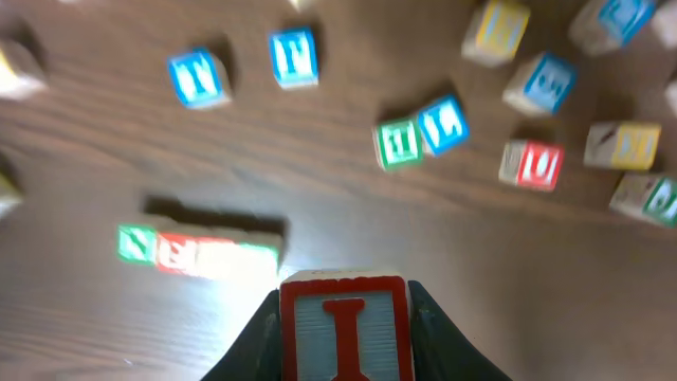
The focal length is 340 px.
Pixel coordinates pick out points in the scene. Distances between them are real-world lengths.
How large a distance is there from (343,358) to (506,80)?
10.59 inches

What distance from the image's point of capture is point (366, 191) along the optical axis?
28.5 centimetres

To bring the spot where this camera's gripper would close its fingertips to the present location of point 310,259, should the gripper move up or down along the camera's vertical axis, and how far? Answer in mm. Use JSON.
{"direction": "down", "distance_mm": 26}

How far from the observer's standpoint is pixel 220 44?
10.38 inches

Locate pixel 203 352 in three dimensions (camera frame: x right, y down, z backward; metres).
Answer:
(-0.118, 0.147, -0.306)

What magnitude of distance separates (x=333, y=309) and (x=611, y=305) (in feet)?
1.145

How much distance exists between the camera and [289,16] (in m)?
0.261

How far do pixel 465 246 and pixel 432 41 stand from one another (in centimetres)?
17.0

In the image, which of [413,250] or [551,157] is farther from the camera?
[413,250]

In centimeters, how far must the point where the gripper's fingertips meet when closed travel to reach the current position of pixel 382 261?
20.7

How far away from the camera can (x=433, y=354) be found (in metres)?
0.064

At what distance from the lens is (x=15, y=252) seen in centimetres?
28.7

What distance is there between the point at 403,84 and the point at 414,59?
0.066 feet

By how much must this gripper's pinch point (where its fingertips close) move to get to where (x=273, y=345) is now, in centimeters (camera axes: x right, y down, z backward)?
(-1.3, -0.1, 2.1)

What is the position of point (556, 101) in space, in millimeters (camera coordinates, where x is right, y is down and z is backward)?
(160, -63, -246)

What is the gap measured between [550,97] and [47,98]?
383 millimetres

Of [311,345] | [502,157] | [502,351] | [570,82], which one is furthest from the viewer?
[502,351]

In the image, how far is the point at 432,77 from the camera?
0.271m

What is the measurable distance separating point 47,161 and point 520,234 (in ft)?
1.308

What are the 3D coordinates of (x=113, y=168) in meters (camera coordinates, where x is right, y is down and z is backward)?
(-0.180, -0.016, -0.277)

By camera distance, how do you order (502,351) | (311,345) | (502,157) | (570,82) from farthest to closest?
(502,351)
(502,157)
(570,82)
(311,345)

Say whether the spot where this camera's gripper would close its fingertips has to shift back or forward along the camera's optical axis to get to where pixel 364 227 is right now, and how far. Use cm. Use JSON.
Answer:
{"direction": "forward", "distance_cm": 19.5}

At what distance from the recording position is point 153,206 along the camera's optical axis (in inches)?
11.15

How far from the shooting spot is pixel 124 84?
267 millimetres

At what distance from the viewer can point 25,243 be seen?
286mm

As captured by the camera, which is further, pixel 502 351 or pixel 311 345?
pixel 502 351
